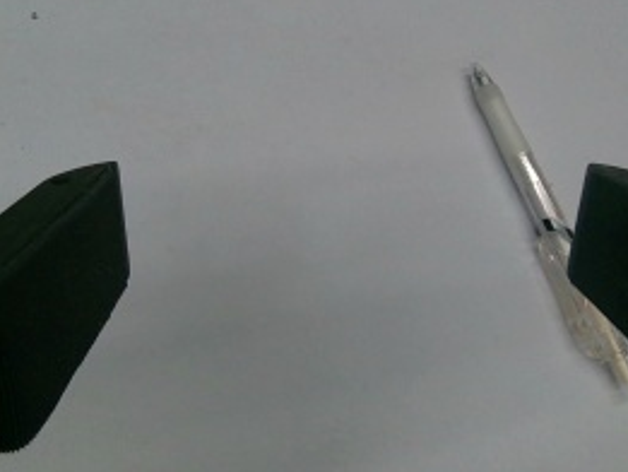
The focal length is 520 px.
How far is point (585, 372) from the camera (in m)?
0.19
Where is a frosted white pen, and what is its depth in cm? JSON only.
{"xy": [600, 343], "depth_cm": 19.0}
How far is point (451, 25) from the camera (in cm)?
27.1
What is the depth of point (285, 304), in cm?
18.6
